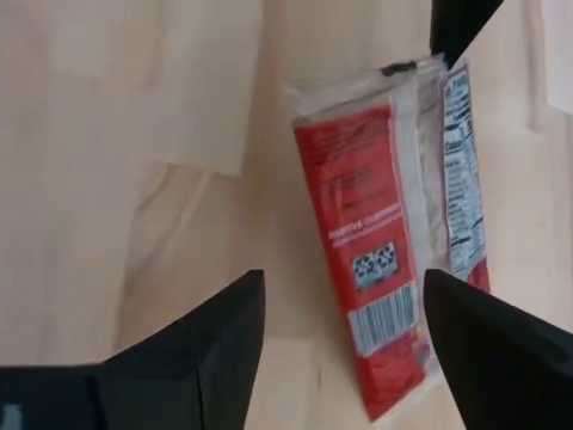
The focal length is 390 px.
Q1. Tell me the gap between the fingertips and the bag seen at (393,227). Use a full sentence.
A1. From the end effector fingertips to the bag seen at (393,227) it is 7.5 cm.

